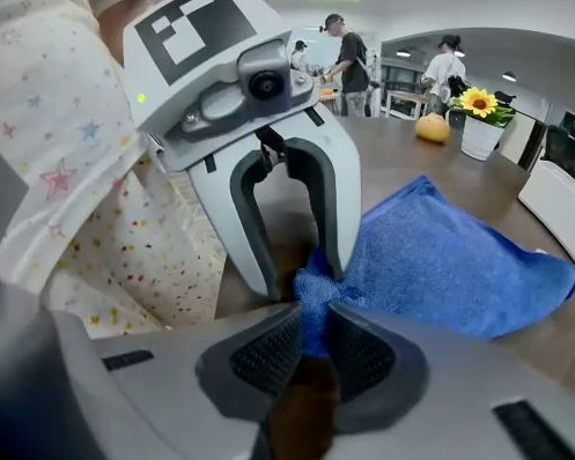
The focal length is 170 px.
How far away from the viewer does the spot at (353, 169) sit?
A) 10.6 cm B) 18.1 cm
A)
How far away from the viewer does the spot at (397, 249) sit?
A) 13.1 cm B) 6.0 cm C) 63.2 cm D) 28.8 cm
A)
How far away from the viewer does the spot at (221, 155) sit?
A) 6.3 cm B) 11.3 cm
B)
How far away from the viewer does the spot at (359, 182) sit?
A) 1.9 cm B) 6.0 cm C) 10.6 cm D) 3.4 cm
C)
